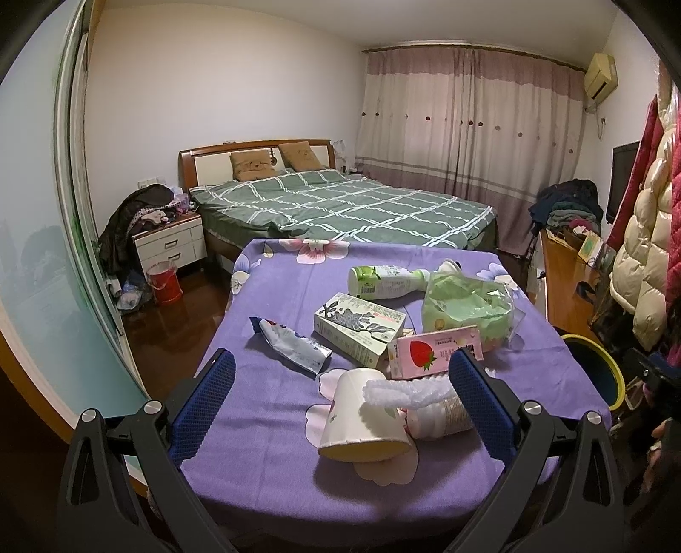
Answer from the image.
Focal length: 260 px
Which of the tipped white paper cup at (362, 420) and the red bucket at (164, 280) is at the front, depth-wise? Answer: The tipped white paper cup is closer to the camera.
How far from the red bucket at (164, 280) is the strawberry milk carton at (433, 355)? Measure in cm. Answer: That's roughly 177.2cm.
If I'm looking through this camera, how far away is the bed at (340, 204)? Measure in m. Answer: That's 1.765m.
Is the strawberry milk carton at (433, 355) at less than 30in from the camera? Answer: yes
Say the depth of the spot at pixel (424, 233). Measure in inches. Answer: Estimated at 48.6in.
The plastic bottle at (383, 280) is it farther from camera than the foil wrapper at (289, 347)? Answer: yes
